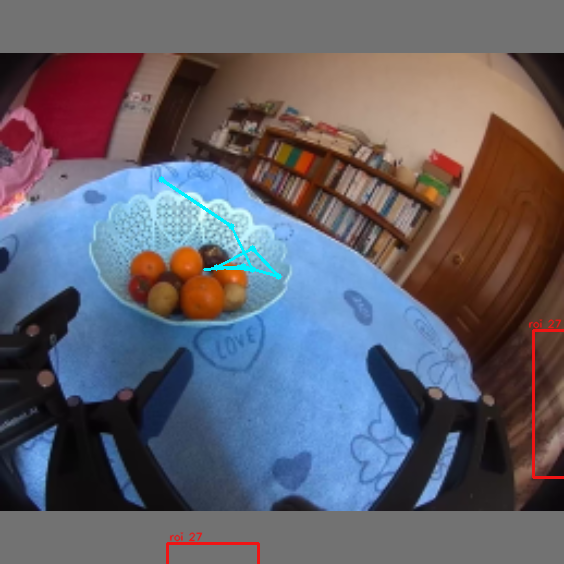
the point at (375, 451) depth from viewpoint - 0.150 m
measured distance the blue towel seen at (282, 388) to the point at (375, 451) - 0.117 m
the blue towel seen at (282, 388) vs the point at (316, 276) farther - the point at (316, 276)
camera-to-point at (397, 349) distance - 0.297 m
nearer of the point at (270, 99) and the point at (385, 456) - the point at (385, 456)
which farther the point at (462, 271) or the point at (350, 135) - the point at (350, 135)
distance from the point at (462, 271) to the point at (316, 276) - 1.234 m
